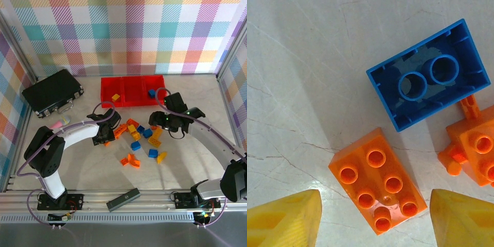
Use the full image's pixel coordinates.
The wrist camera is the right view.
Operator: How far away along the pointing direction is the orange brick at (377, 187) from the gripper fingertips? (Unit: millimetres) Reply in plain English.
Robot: Moving straight along its axis, the tool tip reaches the level of the orange brick at (377, 187) after 9 millimetres.
